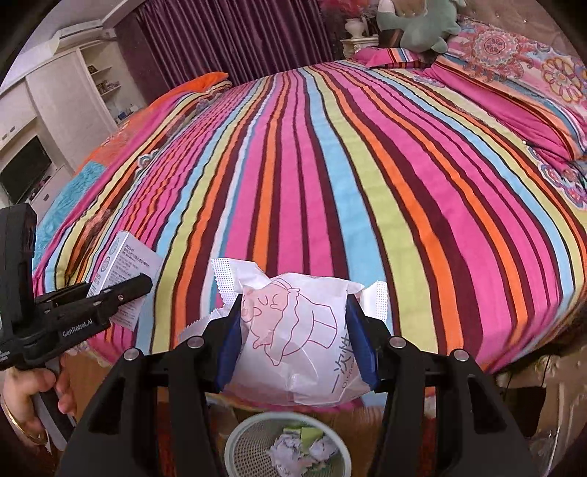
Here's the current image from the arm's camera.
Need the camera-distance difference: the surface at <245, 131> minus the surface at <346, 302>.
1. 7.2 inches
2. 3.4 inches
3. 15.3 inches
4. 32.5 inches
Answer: 3
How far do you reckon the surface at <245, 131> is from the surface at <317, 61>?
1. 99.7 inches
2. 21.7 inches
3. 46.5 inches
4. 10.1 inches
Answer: 1
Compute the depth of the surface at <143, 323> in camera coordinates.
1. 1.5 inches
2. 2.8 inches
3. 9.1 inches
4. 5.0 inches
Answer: 3
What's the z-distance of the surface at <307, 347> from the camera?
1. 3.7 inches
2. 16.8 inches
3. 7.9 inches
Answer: 1
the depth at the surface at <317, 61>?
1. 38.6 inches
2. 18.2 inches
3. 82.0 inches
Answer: 3
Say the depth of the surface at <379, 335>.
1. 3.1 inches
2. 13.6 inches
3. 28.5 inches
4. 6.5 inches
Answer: 1
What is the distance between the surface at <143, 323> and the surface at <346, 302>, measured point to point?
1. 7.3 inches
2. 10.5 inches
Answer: 2
